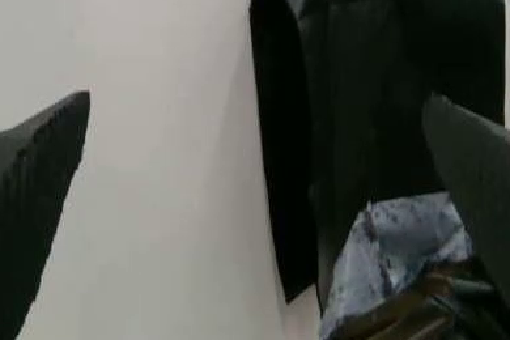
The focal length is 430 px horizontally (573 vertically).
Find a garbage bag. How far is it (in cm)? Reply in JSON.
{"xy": [377, 3], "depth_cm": 46.5}
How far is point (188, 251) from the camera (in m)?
0.431
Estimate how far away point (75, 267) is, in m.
0.388
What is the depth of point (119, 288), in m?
0.405
